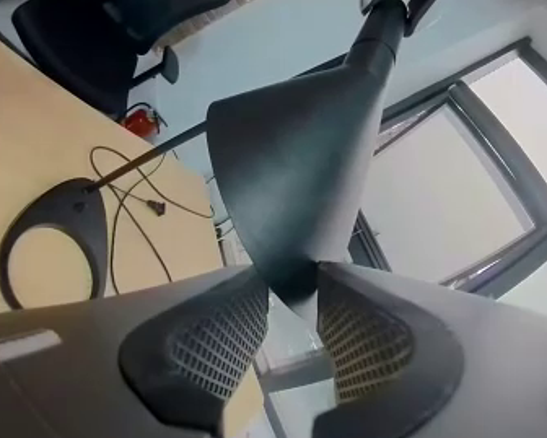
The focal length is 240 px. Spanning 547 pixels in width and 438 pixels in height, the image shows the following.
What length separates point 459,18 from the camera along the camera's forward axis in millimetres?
720

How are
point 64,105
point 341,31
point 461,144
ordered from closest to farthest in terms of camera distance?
point 64,105
point 341,31
point 461,144

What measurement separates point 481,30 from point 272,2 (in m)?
1.26

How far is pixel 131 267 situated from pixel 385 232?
1.22 m

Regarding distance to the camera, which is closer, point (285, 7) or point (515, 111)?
point (515, 111)

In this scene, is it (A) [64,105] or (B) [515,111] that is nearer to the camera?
(A) [64,105]

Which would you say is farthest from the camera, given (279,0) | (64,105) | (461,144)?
(279,0)

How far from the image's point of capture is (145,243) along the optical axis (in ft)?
1.43

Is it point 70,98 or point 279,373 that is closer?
point 70,98

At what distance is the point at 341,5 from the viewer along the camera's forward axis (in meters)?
0.98

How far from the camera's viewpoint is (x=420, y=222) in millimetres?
1180

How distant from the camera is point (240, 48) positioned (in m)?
1.18

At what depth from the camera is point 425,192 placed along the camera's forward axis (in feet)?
3.83

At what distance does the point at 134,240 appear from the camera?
16.21 inches

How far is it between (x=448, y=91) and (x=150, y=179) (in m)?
1.36

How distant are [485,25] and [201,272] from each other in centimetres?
153.0

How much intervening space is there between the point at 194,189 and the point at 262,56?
907 millimetres

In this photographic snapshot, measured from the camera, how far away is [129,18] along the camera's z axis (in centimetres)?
80.4

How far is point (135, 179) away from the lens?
1.486ft

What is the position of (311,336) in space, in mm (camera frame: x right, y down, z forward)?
(178, 584, 1217)

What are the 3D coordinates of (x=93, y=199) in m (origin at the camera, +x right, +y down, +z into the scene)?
(-0.266, -0.014, 0.327)

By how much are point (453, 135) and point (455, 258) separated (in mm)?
645

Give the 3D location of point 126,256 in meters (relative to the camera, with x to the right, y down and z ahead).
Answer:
(-0.238, 0.071, 0.385)
